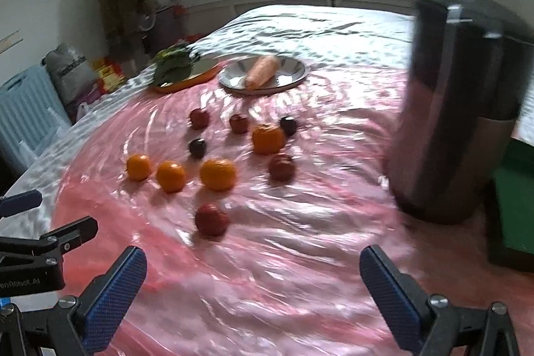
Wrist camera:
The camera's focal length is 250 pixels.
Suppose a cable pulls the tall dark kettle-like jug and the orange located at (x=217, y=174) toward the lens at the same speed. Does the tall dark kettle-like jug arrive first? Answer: yes
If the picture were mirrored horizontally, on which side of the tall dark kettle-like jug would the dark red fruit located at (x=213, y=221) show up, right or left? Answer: right
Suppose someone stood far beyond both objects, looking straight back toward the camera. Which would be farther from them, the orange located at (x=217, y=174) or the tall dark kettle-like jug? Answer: the tall dark kettle-like jug
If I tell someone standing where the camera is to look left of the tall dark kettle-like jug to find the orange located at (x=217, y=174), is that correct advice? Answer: yes
